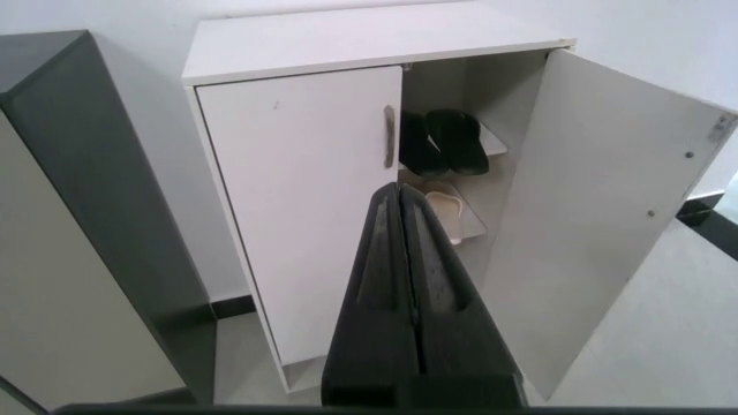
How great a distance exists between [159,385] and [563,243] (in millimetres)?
753

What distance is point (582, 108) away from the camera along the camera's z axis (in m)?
0.477

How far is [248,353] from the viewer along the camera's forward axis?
0.943 metres

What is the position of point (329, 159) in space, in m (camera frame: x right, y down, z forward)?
(-0.046, -0.067, 0.480)

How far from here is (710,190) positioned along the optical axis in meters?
1.282

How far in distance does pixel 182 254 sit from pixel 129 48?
1.338 ft

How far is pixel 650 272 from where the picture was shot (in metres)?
1.113

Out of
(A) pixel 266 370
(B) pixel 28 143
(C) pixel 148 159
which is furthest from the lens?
(A) pixel 266 370

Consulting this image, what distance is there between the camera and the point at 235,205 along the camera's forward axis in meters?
0.486

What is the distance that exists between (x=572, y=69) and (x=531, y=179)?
18.4 cm

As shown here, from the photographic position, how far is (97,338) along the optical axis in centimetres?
58.7

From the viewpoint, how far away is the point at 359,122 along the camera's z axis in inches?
18.09

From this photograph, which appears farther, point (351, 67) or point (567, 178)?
point (567, 178)

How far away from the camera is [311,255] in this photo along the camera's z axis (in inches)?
22.92

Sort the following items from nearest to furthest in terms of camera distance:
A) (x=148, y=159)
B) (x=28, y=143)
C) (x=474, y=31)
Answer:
1. (x=28, y=143)
2. (x=474, y=31)
3. (x=148, y=159)

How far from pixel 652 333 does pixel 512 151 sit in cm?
74.1

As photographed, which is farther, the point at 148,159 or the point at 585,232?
the point at 148,159

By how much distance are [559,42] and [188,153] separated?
62.4 centimetres

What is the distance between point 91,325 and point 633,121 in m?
0.774

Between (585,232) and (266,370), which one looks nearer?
(585,232)

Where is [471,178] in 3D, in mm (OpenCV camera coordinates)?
(219, -72, 791)

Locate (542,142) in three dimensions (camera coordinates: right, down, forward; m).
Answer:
(0.263, -0.105, 0.563)

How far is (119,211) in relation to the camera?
0.552 metres
